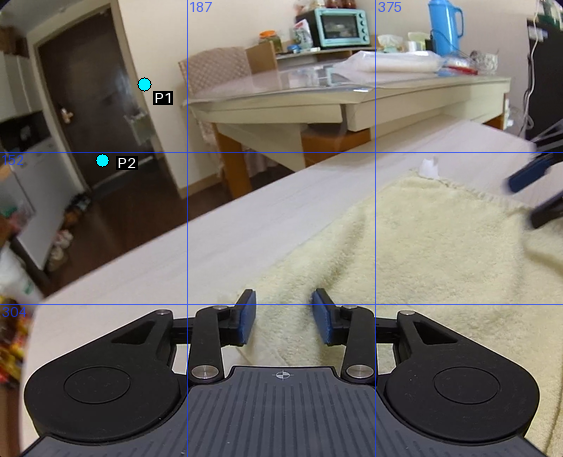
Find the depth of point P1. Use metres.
Point P1 sits about 1.31 m away.

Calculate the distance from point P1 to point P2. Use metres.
Best guess: 1.81 m.

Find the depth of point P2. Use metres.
2.56 m.

